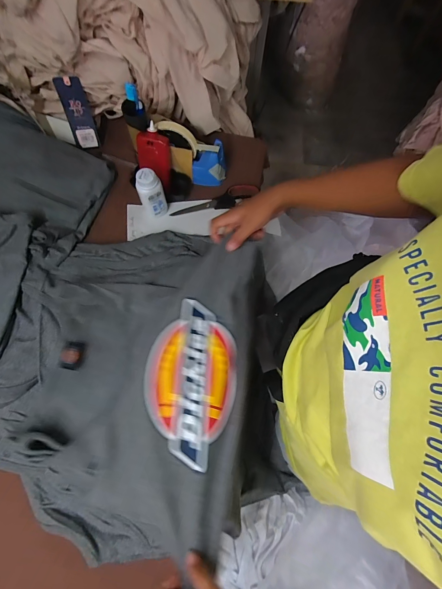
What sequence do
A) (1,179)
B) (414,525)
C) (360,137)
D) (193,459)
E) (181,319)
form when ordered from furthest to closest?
(360,137)
(1,179)
(181,319)
(193,459)
(414,525)

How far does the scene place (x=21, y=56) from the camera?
1.476 feet

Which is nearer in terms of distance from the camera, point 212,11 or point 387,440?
point 387,440

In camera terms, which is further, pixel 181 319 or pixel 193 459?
pixel 181 319

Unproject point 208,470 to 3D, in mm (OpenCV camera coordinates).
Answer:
(-17, 236, 373)

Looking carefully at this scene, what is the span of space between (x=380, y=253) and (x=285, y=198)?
888mm

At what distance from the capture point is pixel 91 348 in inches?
17.66

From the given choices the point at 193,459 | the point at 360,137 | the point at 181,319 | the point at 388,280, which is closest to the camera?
the point at 388,280

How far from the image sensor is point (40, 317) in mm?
459

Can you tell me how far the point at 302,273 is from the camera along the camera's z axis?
2.465ft

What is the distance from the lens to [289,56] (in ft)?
4.407

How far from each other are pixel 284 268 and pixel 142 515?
1.971 ft

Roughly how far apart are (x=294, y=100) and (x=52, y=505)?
6.281 ft

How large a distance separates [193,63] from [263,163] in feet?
0.743

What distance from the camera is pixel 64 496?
0.396 meters

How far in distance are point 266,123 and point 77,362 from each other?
1681mm

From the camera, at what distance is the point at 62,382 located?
0.424m

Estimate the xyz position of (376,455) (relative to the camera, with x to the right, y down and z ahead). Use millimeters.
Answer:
(109, 113, 196)

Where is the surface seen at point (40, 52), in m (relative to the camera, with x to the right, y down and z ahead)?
(-0.278, -0.372, 0.429)

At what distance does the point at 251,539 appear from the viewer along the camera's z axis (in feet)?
1.615

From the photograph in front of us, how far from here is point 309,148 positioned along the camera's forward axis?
1.569 metres

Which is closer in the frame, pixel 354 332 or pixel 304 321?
pixel 354 332

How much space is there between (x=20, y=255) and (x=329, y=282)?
506 millimetres
